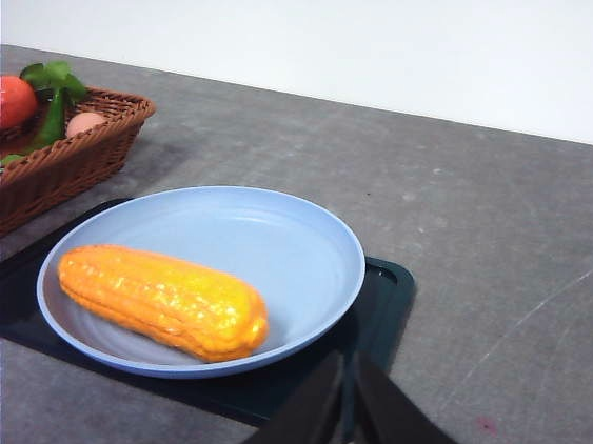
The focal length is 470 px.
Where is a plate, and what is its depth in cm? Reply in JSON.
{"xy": [268, 237], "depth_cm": 37.6}
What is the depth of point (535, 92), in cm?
63.5
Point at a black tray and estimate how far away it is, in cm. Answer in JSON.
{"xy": [249, 397], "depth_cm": 25.0}
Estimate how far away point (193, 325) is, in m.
0.243
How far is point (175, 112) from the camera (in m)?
0.628
